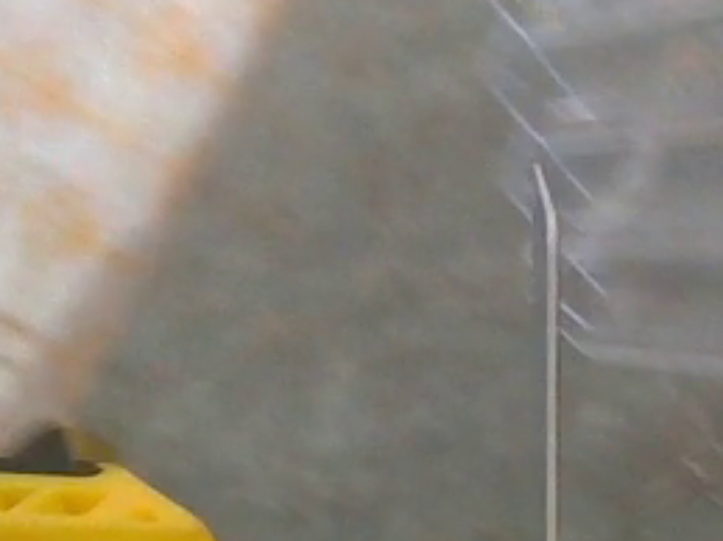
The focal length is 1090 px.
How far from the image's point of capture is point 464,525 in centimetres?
35.0

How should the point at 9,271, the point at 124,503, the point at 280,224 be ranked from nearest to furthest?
1. the point at 124,503
2. the point at 280,224
3. the point at 9,271

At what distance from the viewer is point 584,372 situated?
341 mm

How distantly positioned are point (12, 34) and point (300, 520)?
434mm

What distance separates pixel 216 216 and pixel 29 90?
18.1 centimetres

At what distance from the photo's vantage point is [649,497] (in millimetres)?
296

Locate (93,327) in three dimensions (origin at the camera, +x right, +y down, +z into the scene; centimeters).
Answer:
(-15.9, 3.5, 70.1)

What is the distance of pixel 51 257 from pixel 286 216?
0.791 feet

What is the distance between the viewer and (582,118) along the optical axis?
0.329 meters

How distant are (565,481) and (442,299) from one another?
11.6 centimetres

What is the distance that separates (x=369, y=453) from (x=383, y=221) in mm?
119

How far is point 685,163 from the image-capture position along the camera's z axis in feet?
1.012

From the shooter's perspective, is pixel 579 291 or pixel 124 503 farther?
pixel 579 291

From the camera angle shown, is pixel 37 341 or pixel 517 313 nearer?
pixel 517 313

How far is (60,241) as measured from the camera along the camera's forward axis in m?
0.752

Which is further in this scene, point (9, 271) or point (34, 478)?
point (9, 271)

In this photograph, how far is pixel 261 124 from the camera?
26.03 inches

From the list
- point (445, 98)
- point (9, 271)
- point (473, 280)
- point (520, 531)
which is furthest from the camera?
point (9, 271)

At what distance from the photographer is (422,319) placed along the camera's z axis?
16.83 inches

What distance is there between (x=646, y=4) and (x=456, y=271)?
15.7 centimetres

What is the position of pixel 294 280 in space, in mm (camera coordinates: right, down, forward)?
(-30, 4, 527)

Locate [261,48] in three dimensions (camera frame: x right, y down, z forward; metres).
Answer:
(-0.062, -0.144, 0.727)

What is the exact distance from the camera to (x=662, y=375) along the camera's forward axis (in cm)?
31.4
